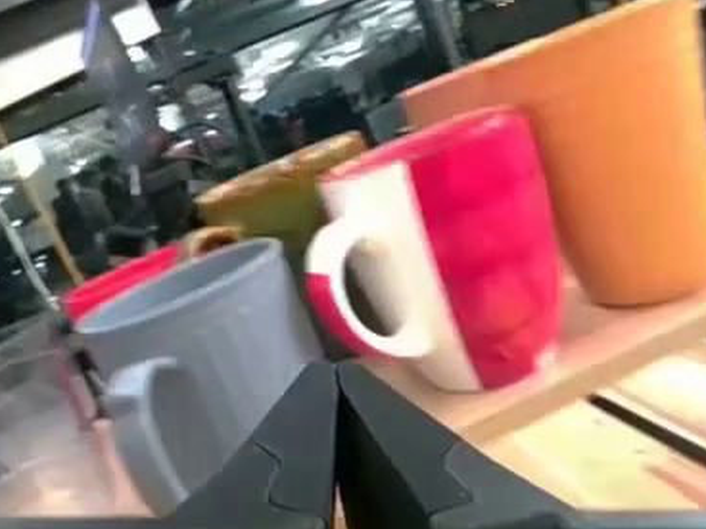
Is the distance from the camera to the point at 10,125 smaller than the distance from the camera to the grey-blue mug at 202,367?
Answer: No
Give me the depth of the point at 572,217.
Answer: Looks like 27.6cm.
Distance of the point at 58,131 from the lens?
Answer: The point at 58,131 sits about 358.4cm away.
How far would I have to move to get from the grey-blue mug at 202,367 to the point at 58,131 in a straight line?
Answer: Just about 388.7cm.
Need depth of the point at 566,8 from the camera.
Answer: Roughly 237.7cm.
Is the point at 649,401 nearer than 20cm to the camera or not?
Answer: No
